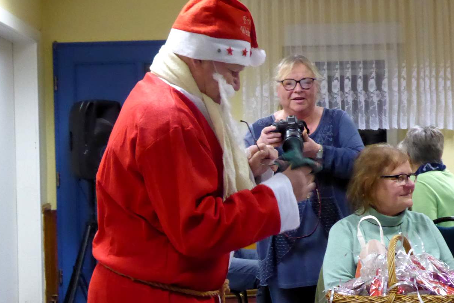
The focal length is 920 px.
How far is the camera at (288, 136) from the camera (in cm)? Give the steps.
Edge pixels: (287, 116), (287, 151)
Actual size: about 12.7 cm
Size in the image = 151 - 116 = 35 px
Distance = focal length * actual size / size in the image = 920 * 12.7 / 35 = 333.8 cm
